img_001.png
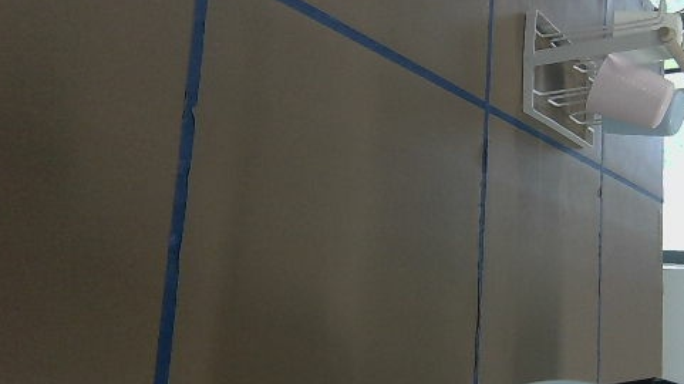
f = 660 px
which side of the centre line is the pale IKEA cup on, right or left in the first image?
Right.

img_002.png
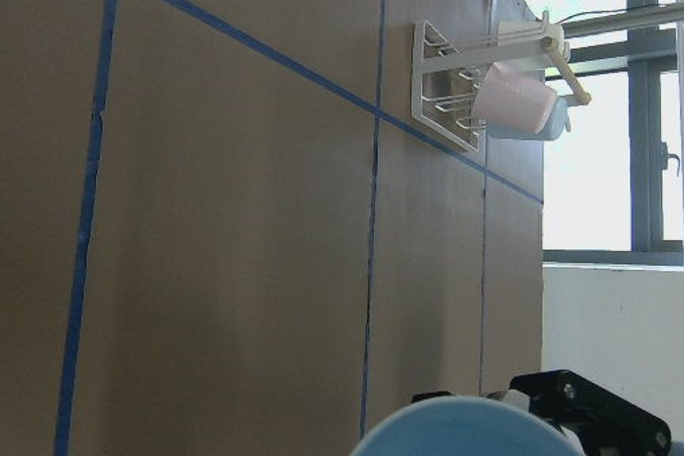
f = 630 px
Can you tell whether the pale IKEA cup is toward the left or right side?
Right.

